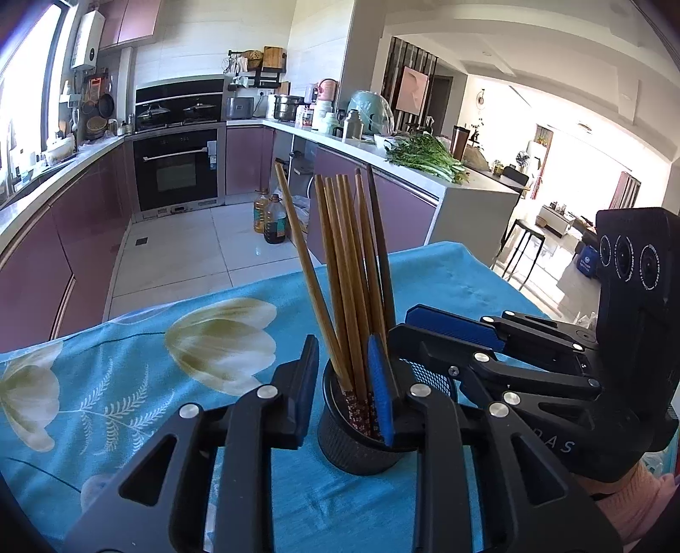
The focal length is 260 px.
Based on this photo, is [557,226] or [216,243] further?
[557,226]

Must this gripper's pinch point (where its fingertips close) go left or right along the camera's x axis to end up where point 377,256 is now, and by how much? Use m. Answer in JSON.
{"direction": "right", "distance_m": 0.022}

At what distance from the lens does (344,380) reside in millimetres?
146

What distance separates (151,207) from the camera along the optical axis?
1.777 m

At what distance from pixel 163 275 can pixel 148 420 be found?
1.506 metres

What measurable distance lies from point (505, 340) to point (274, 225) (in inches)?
69.66

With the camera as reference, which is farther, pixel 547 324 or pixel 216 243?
pixel 216 243

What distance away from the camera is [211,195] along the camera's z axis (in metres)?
2.051

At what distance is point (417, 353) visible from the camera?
115mm

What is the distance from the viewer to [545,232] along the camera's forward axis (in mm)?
3345

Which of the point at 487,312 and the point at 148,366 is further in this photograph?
the point at 487,312

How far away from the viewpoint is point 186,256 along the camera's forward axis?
1527 mm

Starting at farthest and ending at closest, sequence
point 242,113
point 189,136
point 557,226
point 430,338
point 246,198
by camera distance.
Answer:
point 557,226
point 246,198
point 242,113
point 189,136
point 430,338

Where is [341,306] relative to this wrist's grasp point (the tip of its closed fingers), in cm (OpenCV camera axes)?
(0.0, -1.6, 2.0)

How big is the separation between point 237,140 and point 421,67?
292.8 centimetres

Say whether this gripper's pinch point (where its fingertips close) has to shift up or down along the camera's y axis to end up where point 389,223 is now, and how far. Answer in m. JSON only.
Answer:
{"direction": "up", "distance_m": 0.214}

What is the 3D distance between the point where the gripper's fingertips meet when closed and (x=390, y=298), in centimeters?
5.1

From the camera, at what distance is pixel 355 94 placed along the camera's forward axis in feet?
4.686

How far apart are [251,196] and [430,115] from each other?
3.173 metres

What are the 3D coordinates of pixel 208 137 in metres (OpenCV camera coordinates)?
(-1.104, -1.122, 1.730)

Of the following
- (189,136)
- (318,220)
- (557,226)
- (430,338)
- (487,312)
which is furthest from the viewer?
(557,226)

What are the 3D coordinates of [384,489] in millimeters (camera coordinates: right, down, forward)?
(34, 178, 161)

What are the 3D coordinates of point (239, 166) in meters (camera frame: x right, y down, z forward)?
(-0.913, -0.948, 2.037)

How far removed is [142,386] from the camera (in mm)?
183

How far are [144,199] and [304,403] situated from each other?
243.6cm

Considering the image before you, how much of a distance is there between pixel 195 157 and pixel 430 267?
7.040ft

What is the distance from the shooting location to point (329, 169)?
1.188 m
